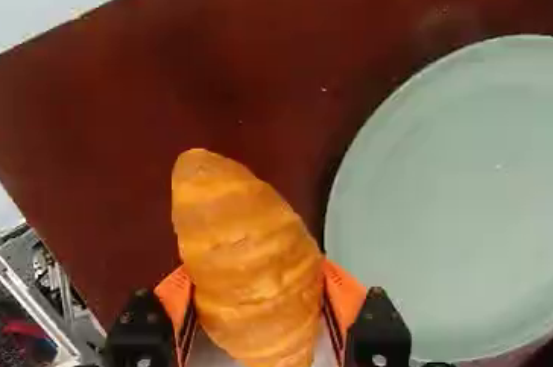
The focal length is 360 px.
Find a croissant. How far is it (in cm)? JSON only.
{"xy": [249, 254], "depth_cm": 15.1}
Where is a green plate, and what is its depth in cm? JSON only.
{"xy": [485, 197], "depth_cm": 28.2}
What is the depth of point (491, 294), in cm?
31.1
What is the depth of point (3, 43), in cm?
89.4
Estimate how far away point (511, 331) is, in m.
0.318
